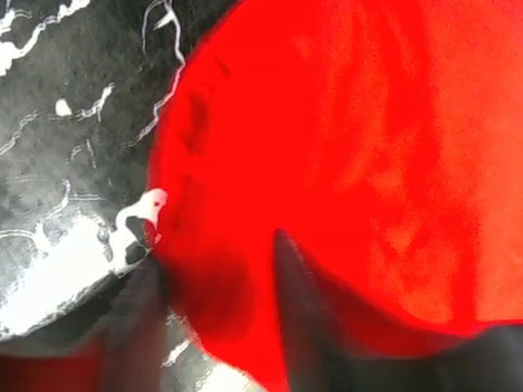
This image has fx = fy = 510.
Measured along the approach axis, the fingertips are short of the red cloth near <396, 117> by 79 mm.
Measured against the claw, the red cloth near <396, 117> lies right.
